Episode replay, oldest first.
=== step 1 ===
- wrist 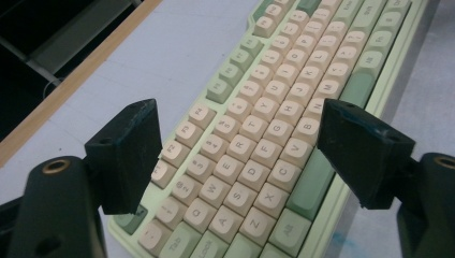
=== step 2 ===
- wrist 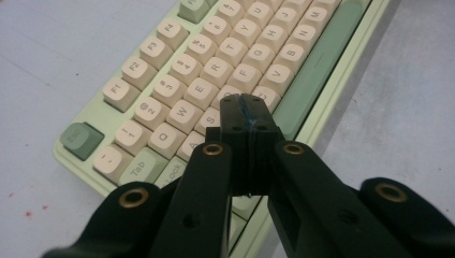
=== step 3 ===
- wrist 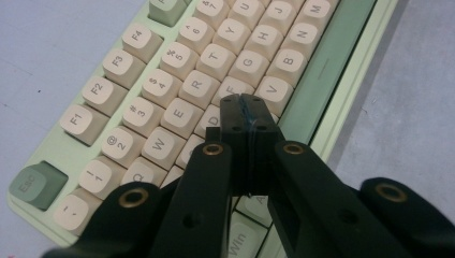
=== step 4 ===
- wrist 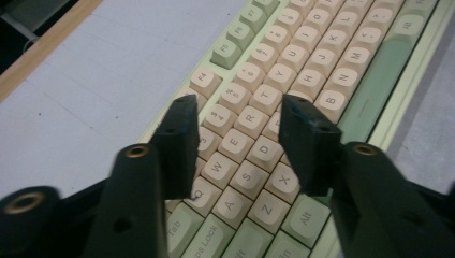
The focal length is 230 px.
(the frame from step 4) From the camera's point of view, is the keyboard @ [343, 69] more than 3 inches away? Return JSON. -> {"result": true}
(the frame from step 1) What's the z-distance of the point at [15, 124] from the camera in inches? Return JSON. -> {"result_in": 53.0}
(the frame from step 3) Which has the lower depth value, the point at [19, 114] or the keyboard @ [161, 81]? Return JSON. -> {"result": "keyboard @ [161, 81]"}
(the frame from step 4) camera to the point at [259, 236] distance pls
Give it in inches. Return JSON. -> {"result_in": 4.7}
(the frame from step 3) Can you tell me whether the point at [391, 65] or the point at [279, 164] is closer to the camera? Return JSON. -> {"result": "point at [279, 164]"}
